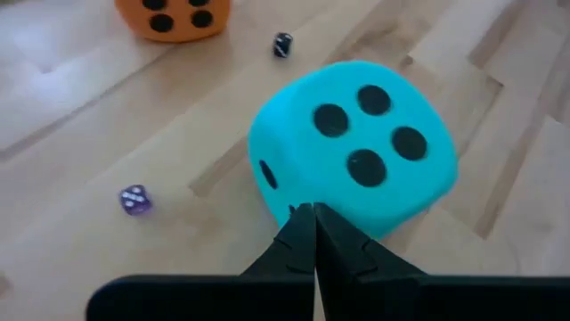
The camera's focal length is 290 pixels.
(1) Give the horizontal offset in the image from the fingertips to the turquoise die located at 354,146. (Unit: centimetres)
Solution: right: 1.7 centimetres
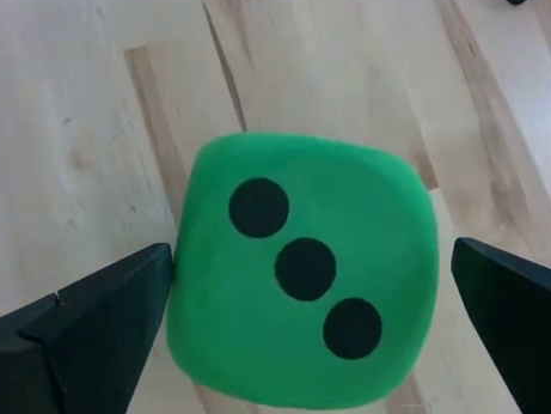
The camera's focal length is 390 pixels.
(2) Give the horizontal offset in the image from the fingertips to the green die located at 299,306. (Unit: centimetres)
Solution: left: 0.6 centimetres
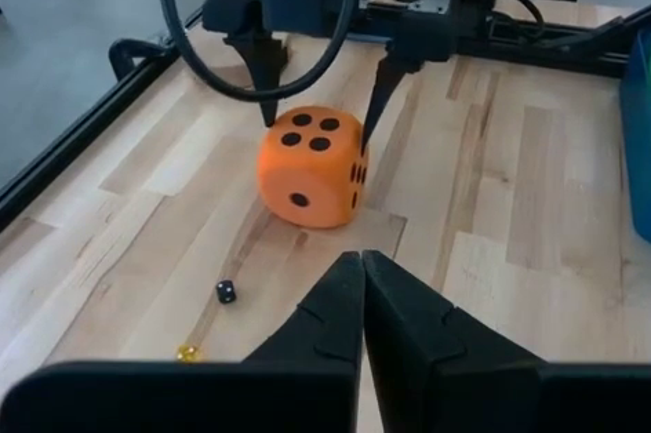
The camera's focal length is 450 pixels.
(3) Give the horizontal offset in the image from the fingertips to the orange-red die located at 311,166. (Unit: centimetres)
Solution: left: 1.9 centimetres
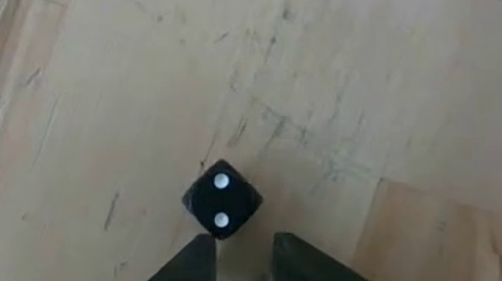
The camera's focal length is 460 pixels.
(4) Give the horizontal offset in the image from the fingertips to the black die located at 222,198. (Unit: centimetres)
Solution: left: 0.6 centimetres
